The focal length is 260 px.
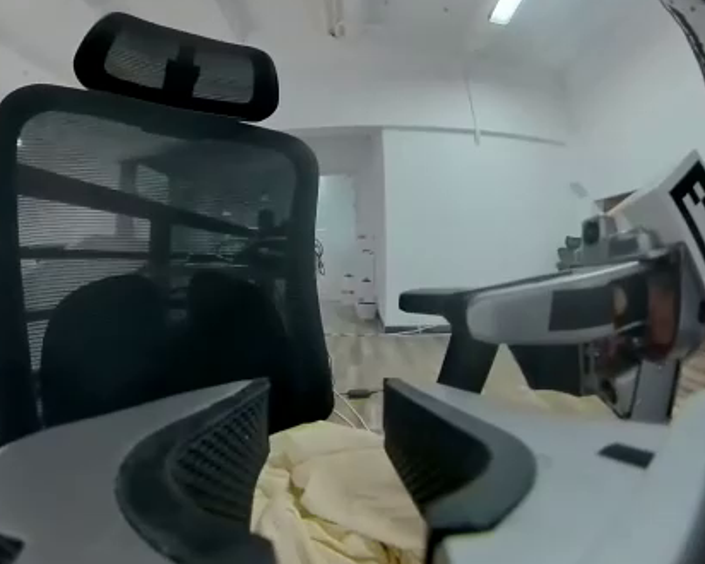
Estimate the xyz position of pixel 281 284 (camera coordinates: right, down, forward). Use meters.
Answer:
(-0.111, 0.005, 0.392)

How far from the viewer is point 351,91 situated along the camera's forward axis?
2.274 m

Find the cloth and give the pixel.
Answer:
(341, 518)

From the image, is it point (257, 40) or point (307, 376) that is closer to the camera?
point (307, 376)

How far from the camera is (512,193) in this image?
2453 mm

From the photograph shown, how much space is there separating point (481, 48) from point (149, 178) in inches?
143.06

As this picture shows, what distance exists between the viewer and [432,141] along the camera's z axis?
237.0 centimetres

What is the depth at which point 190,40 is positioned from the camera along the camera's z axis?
0.299 m

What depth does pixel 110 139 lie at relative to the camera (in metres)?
0.239

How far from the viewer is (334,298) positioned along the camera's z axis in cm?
445.7

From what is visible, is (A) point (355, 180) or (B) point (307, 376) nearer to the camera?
(B) point (307, 376)

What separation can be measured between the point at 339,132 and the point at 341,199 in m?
1.900

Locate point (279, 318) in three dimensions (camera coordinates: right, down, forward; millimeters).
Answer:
(-110, 57, 380)

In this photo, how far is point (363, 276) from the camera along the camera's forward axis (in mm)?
3605

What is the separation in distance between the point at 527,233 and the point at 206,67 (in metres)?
3.080

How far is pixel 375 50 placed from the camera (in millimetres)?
2199

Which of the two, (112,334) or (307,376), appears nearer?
(112,334)

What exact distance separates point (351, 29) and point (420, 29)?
0.812m
